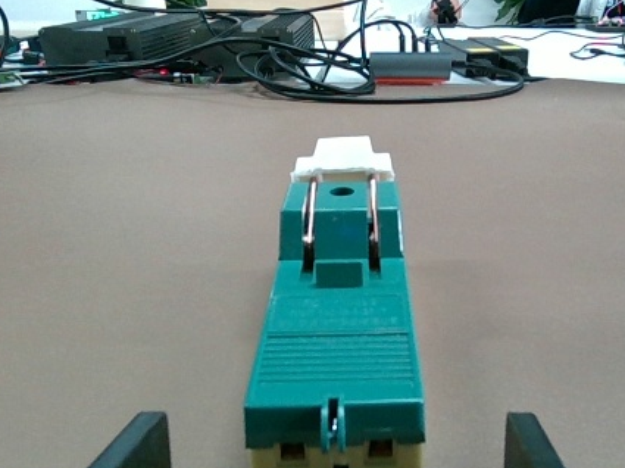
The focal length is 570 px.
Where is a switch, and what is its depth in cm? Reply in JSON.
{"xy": [338, 349], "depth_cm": 15.2}
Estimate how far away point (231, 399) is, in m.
0.176
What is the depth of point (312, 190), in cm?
21.4
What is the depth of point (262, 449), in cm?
13.9
